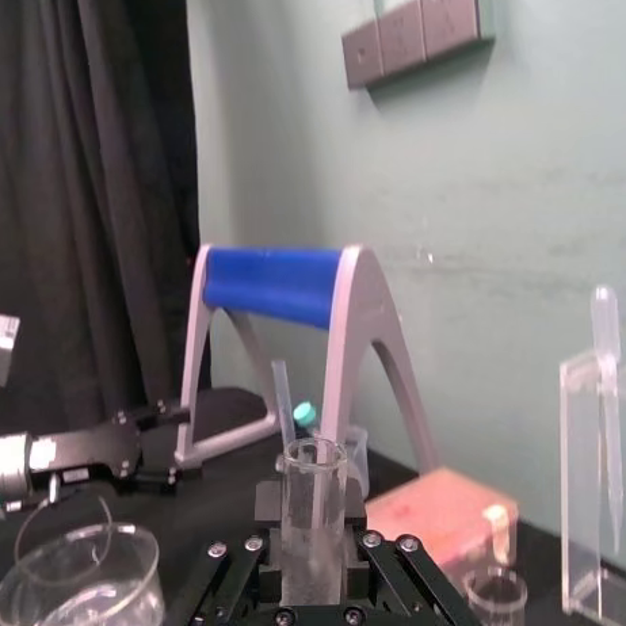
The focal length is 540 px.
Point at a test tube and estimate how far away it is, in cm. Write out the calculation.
Pixel: (308, 584)
Edge pixels: (282, 520), (343, 523)
Size in the image = √((343 − 282)² + (523 − 520)²) = 61 px
Real size ≈ 1.7 cm
Distance from the camera = focal length × real size / size in the image = 540 × 1.7 / 61 = 15.0 cm
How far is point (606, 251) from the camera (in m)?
0.636
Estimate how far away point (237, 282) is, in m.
0.610
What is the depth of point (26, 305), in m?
1.239
